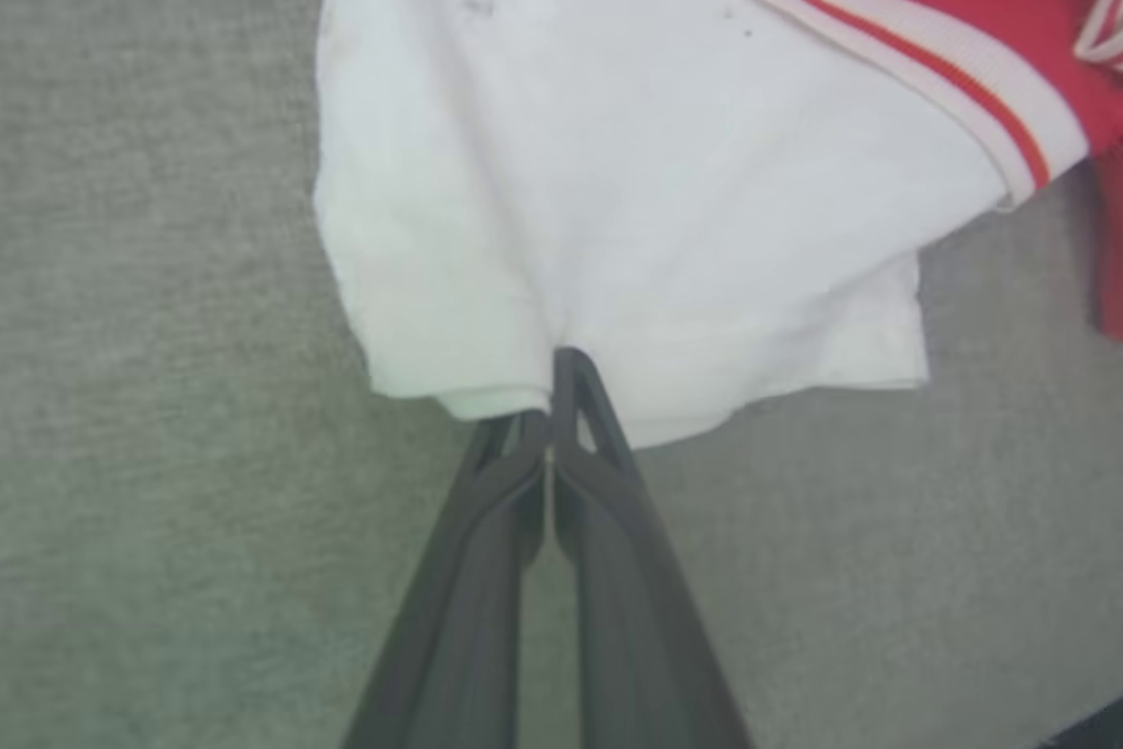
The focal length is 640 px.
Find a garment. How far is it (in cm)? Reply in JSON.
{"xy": [644, 184], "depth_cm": 11.6}
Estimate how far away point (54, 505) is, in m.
0.098
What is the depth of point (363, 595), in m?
0.107
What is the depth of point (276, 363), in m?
0.106
